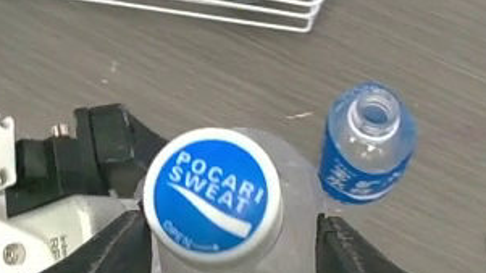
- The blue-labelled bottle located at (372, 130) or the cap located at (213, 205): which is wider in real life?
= blue-labelled bottle
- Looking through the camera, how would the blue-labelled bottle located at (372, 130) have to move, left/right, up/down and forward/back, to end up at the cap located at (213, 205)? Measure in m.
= 0.086 left, 0.025 down, 0.251 back
